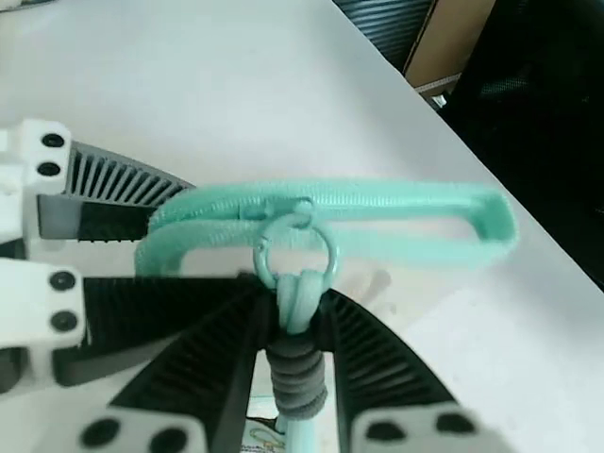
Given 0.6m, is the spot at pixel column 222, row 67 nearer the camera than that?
Yes

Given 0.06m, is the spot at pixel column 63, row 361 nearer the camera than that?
No

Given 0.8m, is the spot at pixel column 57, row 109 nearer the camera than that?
Yes

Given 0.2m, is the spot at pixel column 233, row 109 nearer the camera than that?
No

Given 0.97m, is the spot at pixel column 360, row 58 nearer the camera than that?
Yes

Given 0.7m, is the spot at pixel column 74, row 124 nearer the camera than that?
Yes

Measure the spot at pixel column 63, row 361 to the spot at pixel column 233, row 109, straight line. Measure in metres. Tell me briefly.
It's about 0.342m.

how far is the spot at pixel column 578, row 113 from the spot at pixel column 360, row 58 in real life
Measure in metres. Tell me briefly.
It comes to 0.241m.

